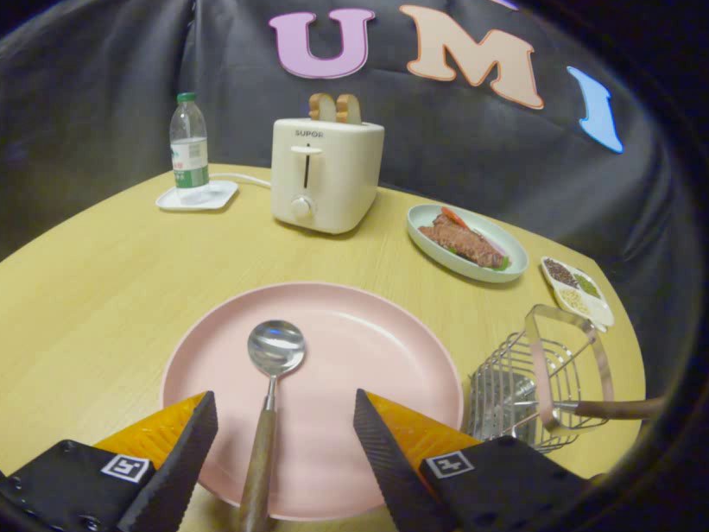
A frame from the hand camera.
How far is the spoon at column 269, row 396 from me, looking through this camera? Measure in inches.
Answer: 6 inches or so.
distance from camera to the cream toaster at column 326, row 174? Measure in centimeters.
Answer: Close to 32 centimeters.
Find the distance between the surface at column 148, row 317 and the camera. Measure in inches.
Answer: I'd estimate 8 inches.
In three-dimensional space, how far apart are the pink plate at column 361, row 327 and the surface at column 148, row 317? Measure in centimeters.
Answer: Roughly 20 centimeters in a straight line.
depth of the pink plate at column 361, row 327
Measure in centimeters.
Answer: Looks like 24 centimeters.
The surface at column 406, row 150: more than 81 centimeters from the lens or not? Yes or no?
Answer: no
